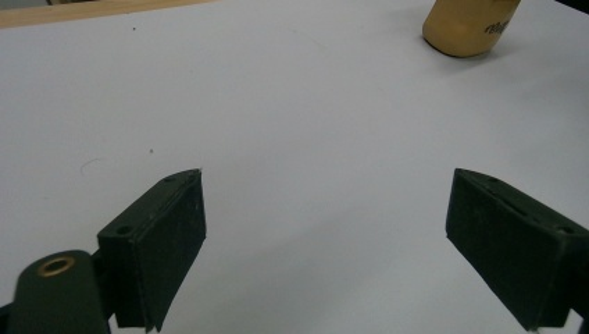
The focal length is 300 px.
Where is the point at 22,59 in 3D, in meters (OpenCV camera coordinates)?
(-0.230, -0.091, 0.253)

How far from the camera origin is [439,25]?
0.313 meters

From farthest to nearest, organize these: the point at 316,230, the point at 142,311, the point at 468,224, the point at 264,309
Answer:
the point at 316,230, the point at 264,309, the point at 468,224, the point at 142,311

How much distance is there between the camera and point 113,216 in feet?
0.549

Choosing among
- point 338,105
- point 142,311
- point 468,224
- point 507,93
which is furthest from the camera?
point 507,93

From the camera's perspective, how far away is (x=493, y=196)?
0.259 ft

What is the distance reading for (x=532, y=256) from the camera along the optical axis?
0.067m

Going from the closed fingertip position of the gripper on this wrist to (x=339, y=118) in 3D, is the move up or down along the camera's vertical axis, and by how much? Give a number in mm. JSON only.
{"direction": "up", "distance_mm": 46}

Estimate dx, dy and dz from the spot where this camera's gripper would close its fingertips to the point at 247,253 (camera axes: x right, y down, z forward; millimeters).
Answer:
(-35, 39, 47)

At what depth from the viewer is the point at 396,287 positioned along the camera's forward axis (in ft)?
0.510

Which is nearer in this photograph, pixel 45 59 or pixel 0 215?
pixel 0 215

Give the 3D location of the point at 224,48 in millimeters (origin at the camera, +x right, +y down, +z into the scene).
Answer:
(-69, -116, 292)

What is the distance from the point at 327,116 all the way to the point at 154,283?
194 millimetres

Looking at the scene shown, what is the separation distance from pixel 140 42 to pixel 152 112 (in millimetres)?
106

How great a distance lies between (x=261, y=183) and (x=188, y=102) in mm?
98

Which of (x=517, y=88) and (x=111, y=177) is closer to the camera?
(x=111, y=177)

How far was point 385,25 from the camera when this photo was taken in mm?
359

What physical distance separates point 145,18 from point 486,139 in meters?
0.349

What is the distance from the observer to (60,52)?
265 mm

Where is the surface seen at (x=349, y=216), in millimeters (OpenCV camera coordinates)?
(33, 30, 181)

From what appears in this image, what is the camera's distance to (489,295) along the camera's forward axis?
0.157m

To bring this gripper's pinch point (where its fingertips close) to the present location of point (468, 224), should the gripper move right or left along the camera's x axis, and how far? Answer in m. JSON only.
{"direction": "right", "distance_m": 0.042}

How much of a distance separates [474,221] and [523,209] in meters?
0.016

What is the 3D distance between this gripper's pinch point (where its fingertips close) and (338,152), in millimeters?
105

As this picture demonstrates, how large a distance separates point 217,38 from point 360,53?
0.147m

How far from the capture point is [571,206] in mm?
201

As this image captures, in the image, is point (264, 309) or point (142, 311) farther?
point (264, 309)
